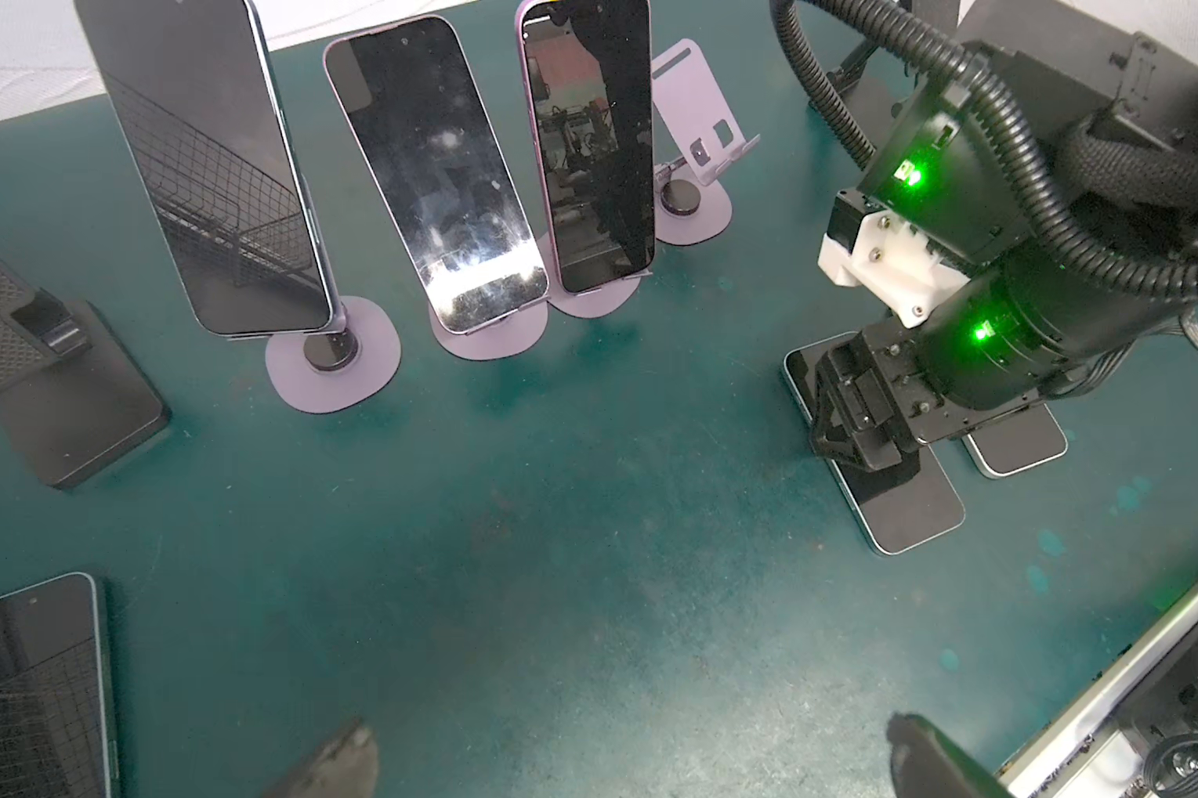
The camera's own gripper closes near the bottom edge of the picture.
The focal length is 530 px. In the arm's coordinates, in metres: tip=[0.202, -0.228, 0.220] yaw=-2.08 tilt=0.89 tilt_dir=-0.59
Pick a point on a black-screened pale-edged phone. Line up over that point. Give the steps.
Black-screened pale-edged phone: pixel (584, 41)
Spot straight below the gripper: (585, 725)
Offset right in the picture: about -0.012 m
Offset up in the picture: about 0.294 m
Picture right, in the arm's axes = (cos(yaw), sin(yaw)) = (cos(-2.08), sin(-2.08)) = (-0.487, -0.873)
Picture up, in the arm's axes = (-sin(yaw), cos(yaw)) = (0.873, -0.487)
Move = offset right * picture right + offset up * picture up = -0.012 * (-0.487, -0.873) + 0.294 * (0.873, -0.487) = (0.263, -0.133) m
Goal = tip + move = (0.202, -0.228) + (0.263, -0.133) = (0.465, -0.361) m
Length of the move = sqrt(0.263^2 + (-0.133)^2) = 0.295 m
Lined up before the move (within 0.02 m)? 0.295 >= 0.02, so no
